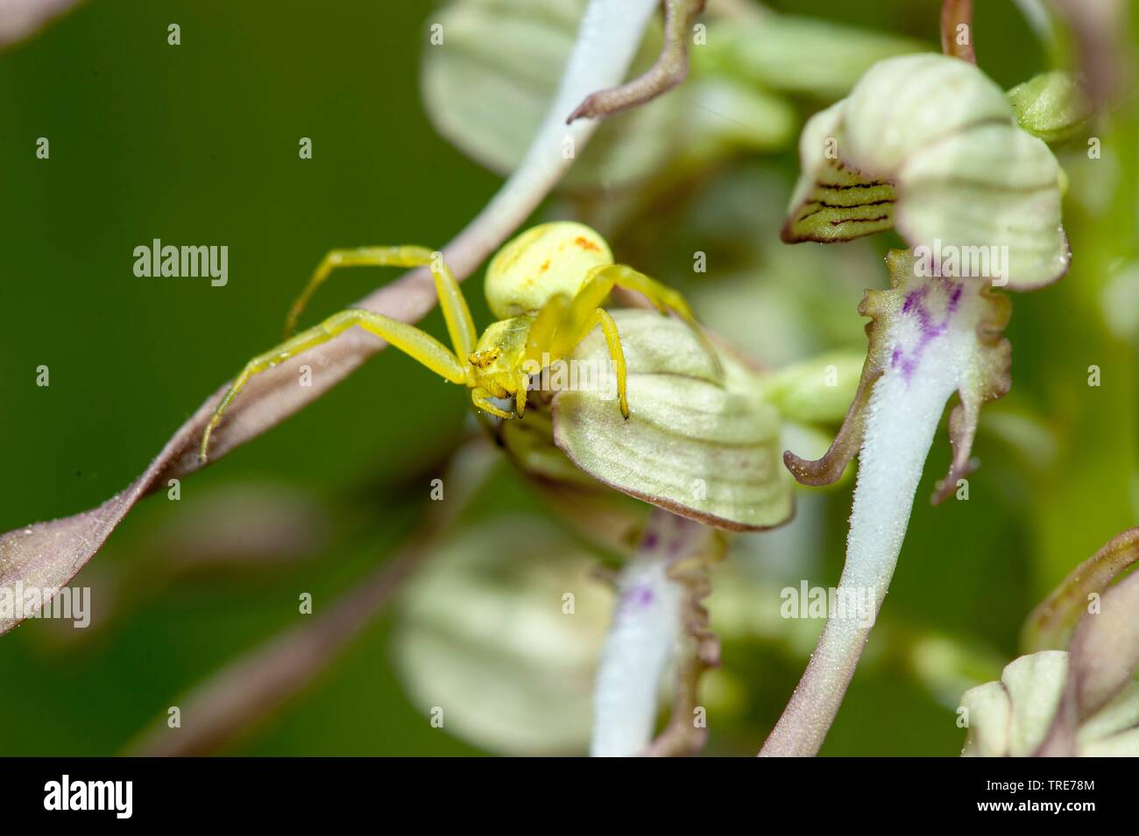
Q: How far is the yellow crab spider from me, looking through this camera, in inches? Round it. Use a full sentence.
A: The estimated depth of the yellow crab spider from the camera is 4 inches.
